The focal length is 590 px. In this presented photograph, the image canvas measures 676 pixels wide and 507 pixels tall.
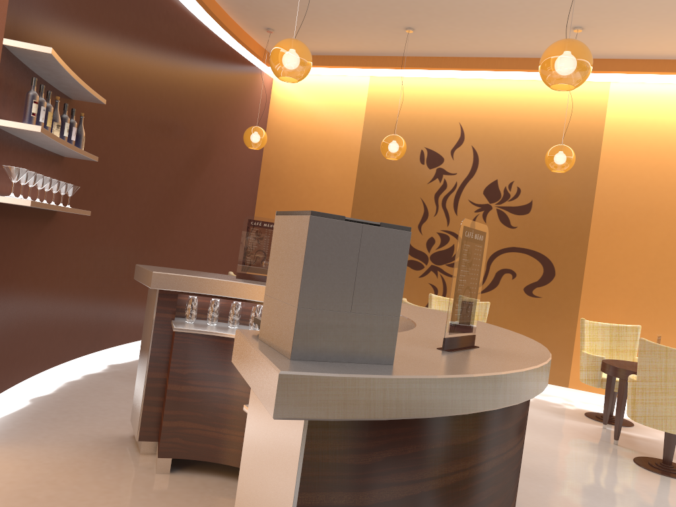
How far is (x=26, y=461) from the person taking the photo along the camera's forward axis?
318 cm

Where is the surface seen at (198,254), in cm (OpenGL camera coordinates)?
(-178, -1, -746)

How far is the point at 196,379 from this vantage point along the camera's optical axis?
3285mm

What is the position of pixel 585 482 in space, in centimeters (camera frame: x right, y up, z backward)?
(173, -160, -408)

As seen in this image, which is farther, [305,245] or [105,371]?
[105,371]

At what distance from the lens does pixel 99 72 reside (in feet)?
16.1

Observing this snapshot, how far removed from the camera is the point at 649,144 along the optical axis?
274 inches

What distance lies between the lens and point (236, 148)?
316 inches

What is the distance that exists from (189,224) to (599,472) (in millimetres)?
5097

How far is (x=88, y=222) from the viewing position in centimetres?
510

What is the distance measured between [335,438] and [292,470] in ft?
0.38

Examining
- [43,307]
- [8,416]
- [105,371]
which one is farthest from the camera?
[105,371]

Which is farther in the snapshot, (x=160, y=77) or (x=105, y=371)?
(x=160, y=77)

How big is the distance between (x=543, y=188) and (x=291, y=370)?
679 centimetres

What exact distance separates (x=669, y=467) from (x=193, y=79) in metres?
6.08

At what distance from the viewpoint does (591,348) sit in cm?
643

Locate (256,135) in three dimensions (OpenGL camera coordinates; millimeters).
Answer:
(-1001, 1447, -7190)

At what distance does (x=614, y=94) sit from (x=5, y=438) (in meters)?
7.14

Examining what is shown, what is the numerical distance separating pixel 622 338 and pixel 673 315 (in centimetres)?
86

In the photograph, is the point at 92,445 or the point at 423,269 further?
the point at 423,269

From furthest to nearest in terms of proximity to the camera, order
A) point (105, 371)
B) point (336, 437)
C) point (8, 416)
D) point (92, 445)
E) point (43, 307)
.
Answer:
1. point (105, 371)
2. point (43, 307)
3. point (8, 416)
4. point (92, 445)
5. point (336, 437)

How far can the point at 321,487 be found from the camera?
1.30 metres

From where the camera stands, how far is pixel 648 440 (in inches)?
217
